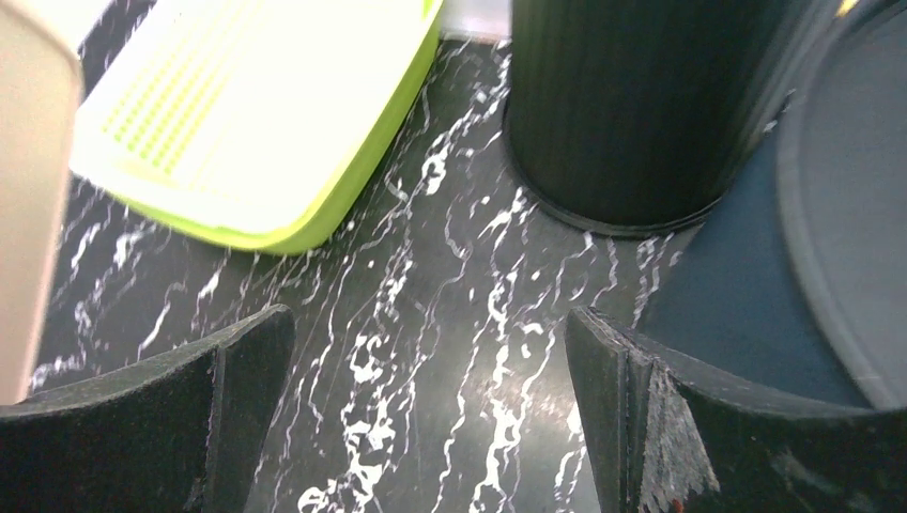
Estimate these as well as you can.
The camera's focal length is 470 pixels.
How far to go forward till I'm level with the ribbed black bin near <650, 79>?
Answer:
~16 cm
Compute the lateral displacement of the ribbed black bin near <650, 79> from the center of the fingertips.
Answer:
12 cm right
